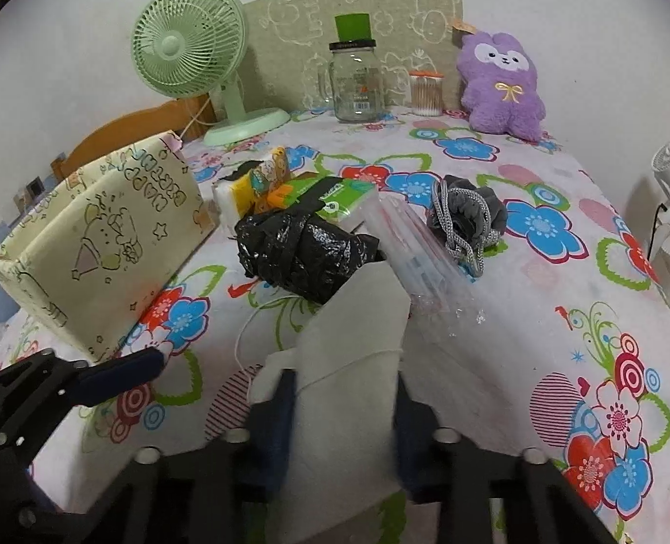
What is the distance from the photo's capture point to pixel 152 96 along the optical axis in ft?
1.934

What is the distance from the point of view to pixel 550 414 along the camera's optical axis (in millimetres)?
99

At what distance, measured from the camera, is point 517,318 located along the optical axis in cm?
14.1

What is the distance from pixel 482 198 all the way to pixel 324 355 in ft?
0.456

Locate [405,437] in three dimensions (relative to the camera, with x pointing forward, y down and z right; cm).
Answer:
(7.3, 4.6, 2.0)

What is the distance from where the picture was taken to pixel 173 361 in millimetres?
151

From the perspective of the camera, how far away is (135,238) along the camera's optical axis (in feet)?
0.552

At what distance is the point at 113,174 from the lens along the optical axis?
0.144 m

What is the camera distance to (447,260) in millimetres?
154

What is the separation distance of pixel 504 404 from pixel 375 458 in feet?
0.235

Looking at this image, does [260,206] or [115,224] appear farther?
[260,206]

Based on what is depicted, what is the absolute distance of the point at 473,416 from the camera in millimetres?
108

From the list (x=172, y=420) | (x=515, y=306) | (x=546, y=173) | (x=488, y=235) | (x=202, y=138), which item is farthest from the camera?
(x=202, y=138)

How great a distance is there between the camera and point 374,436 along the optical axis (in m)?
0.079

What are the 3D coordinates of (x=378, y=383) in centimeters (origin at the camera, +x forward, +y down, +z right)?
(8.6, 3.4, 1.3)

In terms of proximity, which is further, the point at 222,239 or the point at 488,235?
the point at 222,239

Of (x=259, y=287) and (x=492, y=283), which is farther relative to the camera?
(x=259, y=287)

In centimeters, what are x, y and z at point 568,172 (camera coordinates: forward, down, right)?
(27.2, -13.2, 28.4)

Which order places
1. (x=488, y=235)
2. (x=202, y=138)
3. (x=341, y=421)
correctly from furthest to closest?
1. (x=202, y=138)
2. (x=488, y=235)
3. (x=341, y=421)

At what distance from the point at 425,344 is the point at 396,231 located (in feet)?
0.222

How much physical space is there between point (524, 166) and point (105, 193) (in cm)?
39.1

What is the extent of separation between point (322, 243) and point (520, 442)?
13.7 centimetres

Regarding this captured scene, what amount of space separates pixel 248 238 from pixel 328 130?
31.7cm
